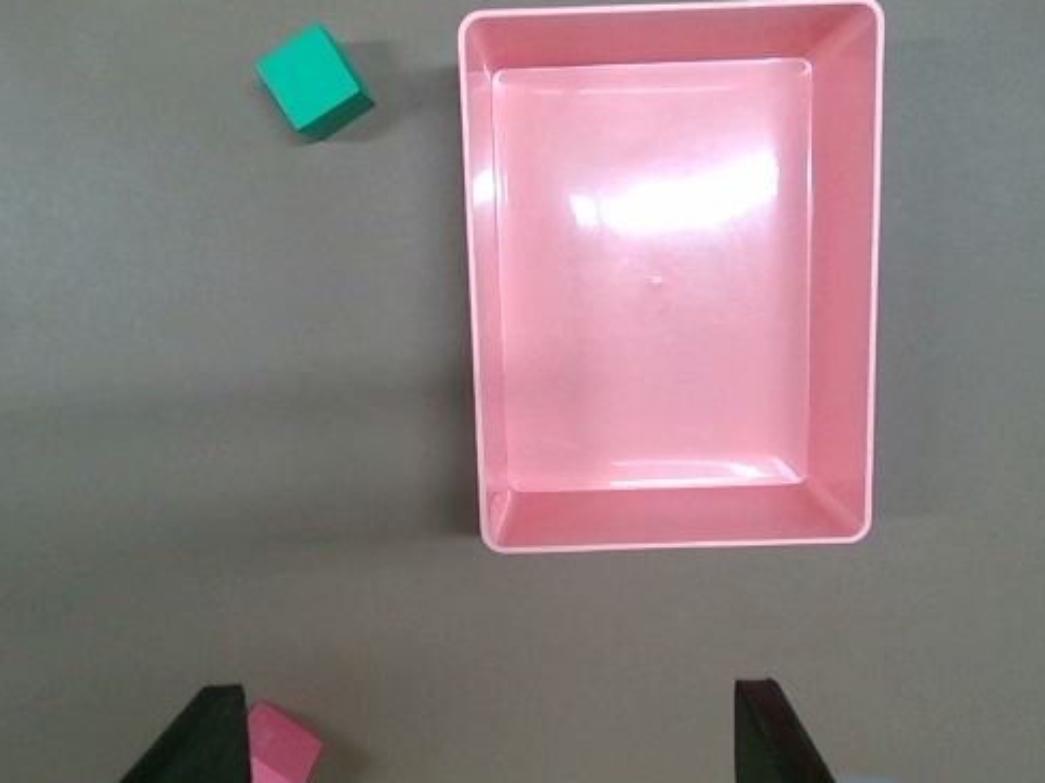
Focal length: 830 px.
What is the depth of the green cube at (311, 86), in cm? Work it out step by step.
Actual size ≈ 5.0 cm
Edges: (281, 107), (347, 63)
Size in the image = √((347 − 281)² + (107 − 63)²) = 79 px
Distance = focal length × actual size / size in the image = 830 × 5.0 / 79 = 52.5 cm
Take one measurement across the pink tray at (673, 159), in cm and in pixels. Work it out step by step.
Actual size ≈ 32.3 cm
Edges: (670, 6), (689, 544)
Size in the image = √((689 − 670)² + (544 − 6)²) = 538 px
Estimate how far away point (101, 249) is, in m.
0.59
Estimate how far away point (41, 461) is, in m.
0.61
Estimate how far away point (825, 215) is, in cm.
54.7
